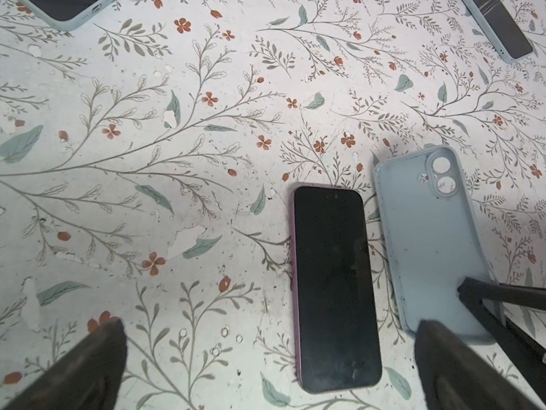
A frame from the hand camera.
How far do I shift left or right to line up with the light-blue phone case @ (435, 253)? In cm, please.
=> 13.9 cm right
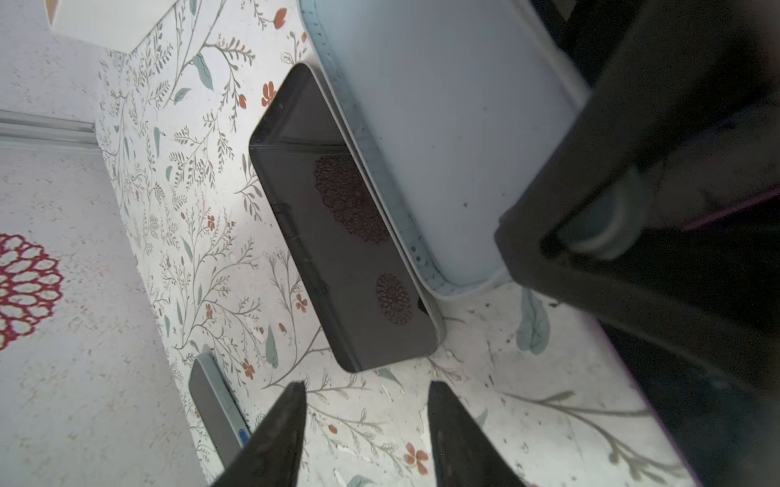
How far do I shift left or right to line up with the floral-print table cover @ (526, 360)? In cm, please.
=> 5.6 cm right
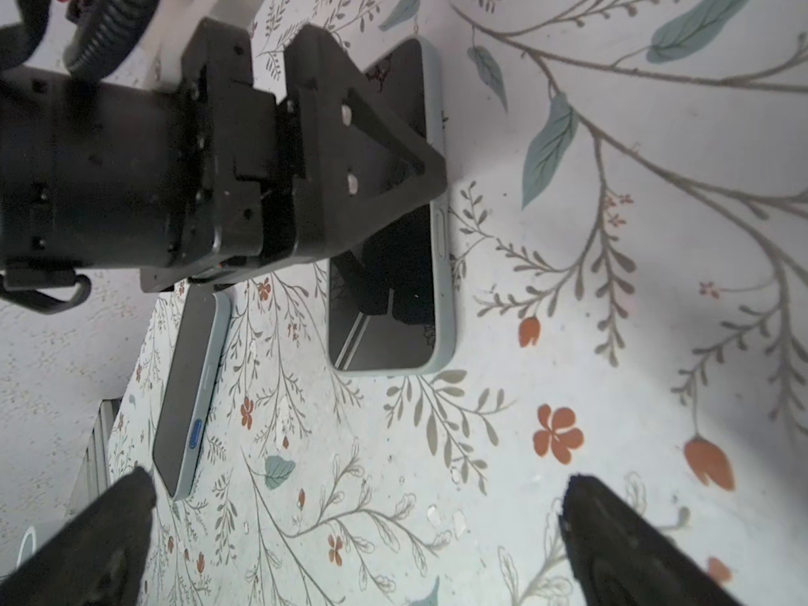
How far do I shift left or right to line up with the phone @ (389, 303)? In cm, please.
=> 1.1 cm right
